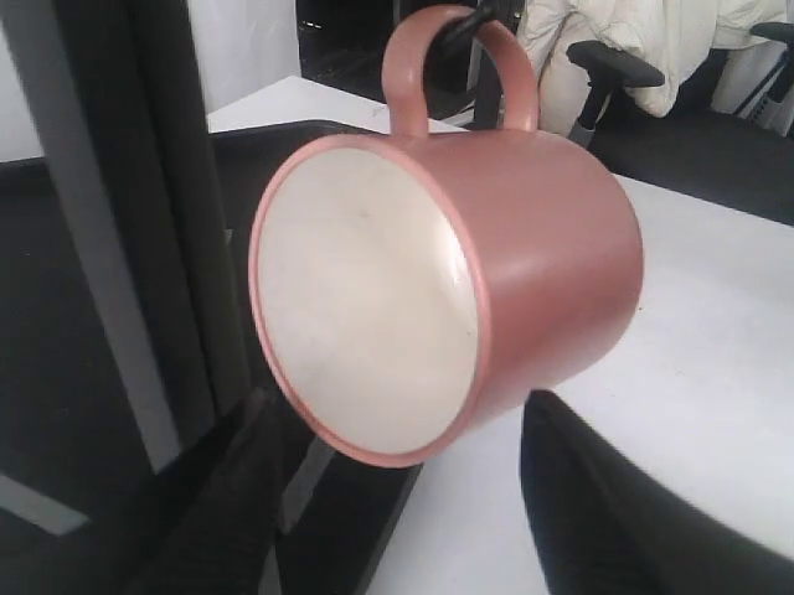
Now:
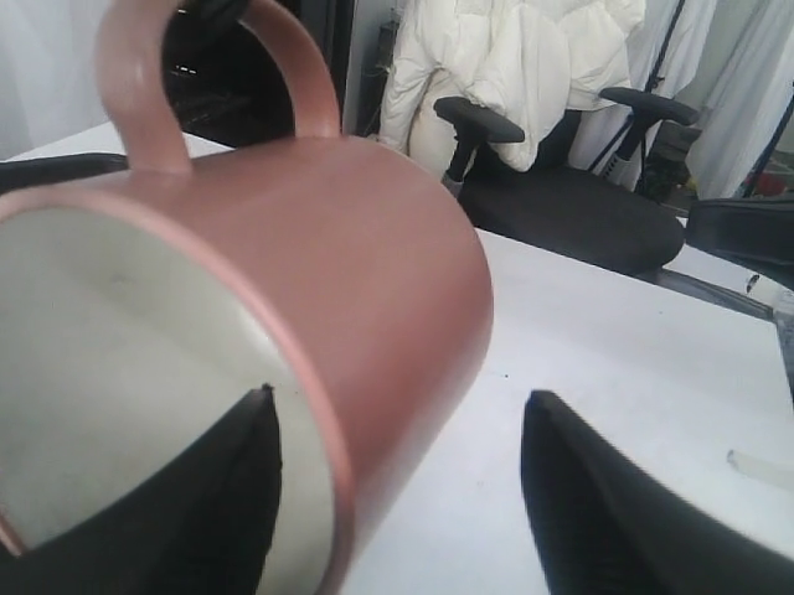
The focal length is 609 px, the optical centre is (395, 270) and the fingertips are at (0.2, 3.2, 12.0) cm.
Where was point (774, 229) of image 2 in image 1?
out of view
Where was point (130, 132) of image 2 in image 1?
[397, 108]
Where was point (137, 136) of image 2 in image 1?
[400, 112]
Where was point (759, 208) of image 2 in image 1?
out of view
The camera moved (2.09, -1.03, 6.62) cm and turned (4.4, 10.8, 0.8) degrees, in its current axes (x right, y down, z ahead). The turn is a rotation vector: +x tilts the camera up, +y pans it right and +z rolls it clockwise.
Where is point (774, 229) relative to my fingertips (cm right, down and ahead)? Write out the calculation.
Same point in image 1: out of view, so can't triangulate
Estimated depth ≈ 28.9 cm
Right of the camera ≈ 17.7 cm
Down from the camera ≈ -1.9 cm
From the fingertips = (right, down, depth) − fingertips = (17.7, -1.9, 28.9) − (0.2, 3.2, 12.0) = (17.5, -5.1, 16.9) cm
Would the fingertips close on that exact spot? no
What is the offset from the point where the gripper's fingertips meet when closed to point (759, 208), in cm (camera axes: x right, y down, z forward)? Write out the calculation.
Same point in image 1: out of view, so can't triangulate
Estimated depth ≈ 29.1 cm
Right of the camera ≈ 17.2 cm
Down from the camera ≈ -2.9 cm
From the fingertips = (right, down, depth) − fingertips = (17.2, -2.9, 29.1) − (0.2, 3.2, 12.0) = (17.0, -6.1, 17.1) cm
Would the fingertips close on that exact spot? no
